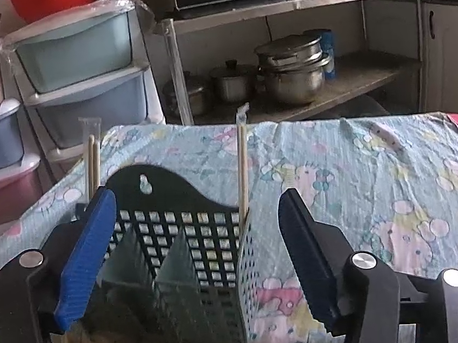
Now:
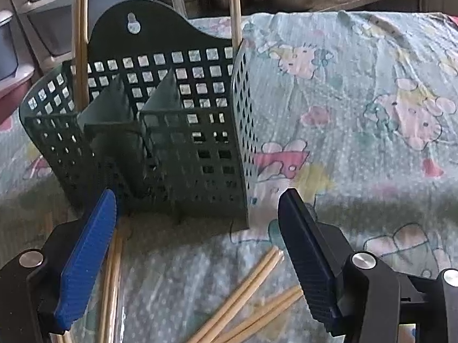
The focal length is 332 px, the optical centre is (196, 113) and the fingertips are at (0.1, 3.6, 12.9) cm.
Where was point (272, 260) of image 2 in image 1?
out of view
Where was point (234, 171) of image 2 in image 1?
[235, 314]
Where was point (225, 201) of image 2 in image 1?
[226, 337]
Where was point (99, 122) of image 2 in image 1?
[116, 281]
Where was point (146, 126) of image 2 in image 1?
[159, 291]
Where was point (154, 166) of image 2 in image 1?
[166, 317]
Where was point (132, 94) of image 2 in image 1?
[143, 241]
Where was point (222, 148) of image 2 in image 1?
[223, 289]
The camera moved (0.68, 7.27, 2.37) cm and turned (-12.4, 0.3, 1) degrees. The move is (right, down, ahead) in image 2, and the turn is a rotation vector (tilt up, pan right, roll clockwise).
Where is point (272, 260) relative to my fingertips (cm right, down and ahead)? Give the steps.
In image 1: out of view, so can't triangulate
Depth by eye ≈ 21.1 cm
Right of the camera ≈ 5.3 cm
Down from the camera ≈ 10.3 cm
From the fingertips = (right, down, depth) − fingertips = (5.3, 10.3, 21.1) − (0.1, 3.6, 12.9) = (5.2, 6.7, 8.2) cm
Would the fingertips close on that exact spot? no
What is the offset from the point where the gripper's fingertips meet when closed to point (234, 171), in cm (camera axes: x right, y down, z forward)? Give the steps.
In image 1: (235, 314)
Lens distortion: too large to triangulate
Depth by eye ≈ 22.0 cm
Right of the camera = (x − centre x) × depth / focal length = (234 − 196) × 22.0 / 332 = 2.5 cm
Down from the camera = (y − centre y) × depth / focal length = (171 − 113) × 22.0 / 332 = 3.8 cm
From the fingertips = (right, down, depth) − fingertips = (2.5, 3.8, 22.0) − (0.1, 3.6, 12.9) = (2.4, 0.2, 9.1) cm
Would the fingertips close on that exact spot? no
